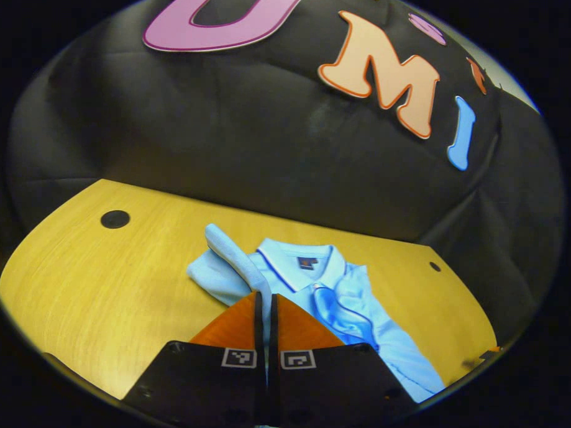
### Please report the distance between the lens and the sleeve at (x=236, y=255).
Around 15 cm.

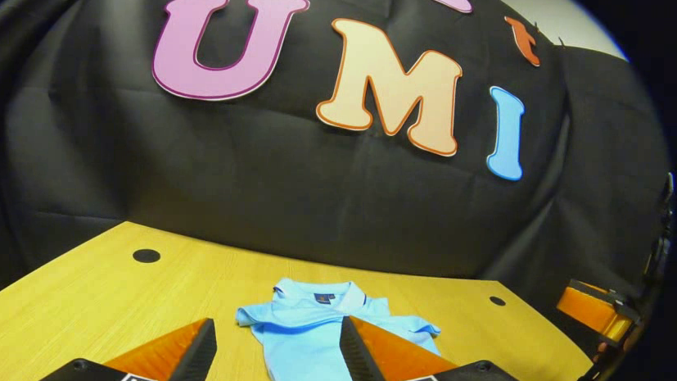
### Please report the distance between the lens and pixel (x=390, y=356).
Around 9 cm.

